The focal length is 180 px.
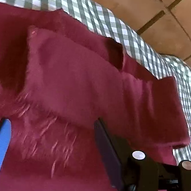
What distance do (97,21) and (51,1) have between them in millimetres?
125

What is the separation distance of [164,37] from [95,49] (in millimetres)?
458

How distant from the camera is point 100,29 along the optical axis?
36.4 centimetres

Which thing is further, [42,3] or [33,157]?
[42,3]

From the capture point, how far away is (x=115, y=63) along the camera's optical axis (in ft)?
1.052

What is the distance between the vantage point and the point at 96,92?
21.2 centimetres

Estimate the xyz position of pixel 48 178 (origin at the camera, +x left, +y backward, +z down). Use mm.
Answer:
(38, -144, 76)

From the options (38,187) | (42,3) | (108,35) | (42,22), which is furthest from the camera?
(108,35)

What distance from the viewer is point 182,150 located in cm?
41.4

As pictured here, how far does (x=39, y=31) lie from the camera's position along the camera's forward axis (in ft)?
0.599

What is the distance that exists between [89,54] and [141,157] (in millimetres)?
169

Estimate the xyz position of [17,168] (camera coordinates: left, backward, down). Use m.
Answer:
(0.062, -0.130, 0.063)

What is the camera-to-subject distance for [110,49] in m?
0.327

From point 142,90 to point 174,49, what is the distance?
1.766ft

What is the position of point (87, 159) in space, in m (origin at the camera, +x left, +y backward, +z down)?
(0.006, -0.180, 0.068)

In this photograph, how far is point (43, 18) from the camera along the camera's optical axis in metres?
0.219

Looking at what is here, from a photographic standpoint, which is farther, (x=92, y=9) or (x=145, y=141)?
(x=92, y=9)

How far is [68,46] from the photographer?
0.671 ft

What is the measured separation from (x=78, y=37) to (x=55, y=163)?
19.0cm

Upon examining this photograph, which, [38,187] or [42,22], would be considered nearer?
[38,187]

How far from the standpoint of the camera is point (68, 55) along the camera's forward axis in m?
0.199

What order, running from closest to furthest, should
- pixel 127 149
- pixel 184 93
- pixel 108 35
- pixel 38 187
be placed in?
pixel 127 149
pixel 38 187
pixel 108 35
pixel 184 93

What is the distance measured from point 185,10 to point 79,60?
20.58 inches
